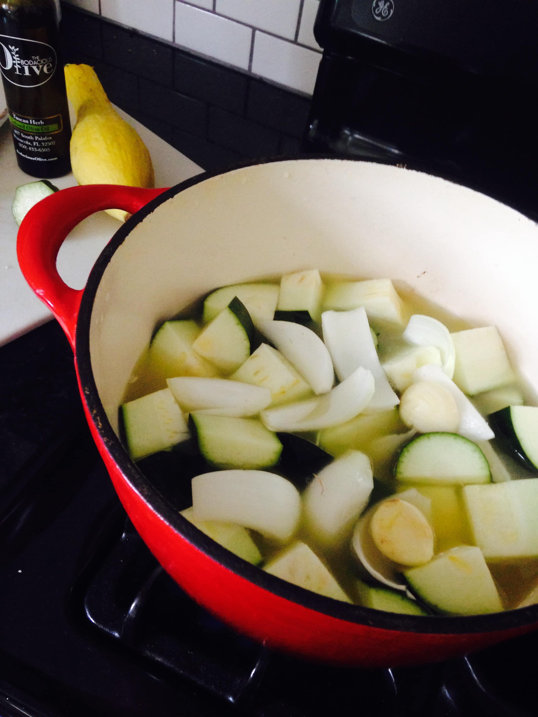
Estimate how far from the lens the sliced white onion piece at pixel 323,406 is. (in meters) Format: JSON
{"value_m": 0.460}
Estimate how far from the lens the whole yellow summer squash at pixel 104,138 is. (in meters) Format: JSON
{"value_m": 0.543}
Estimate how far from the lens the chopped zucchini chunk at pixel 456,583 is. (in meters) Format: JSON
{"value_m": 0.382}
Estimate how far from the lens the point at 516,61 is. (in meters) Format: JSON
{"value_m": 0.463}
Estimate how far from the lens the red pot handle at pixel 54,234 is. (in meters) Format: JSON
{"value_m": 0.394}
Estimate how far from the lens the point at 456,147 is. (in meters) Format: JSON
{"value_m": 0.535}
